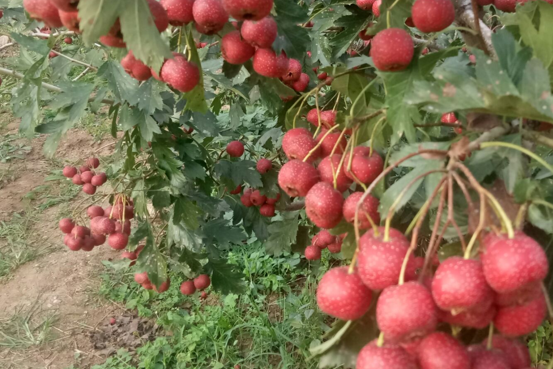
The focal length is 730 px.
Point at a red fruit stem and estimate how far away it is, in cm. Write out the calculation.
Location: (418, 227)
Edges: (398, 283), (443, 178)
Apparent size = sqrt((443 - 398)^2 + (283 - 178)^2) = 114 px
Actual size ≈ 3.9 cm
Distance from the camera = focal length * actual size / apparent size = 730 * 3.9 / 114 = 25.0 cm
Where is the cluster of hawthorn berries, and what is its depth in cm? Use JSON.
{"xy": [454, 309], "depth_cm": 22.8}
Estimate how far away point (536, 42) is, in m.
0.300
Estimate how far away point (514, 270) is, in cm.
22.3
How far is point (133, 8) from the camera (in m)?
0.277
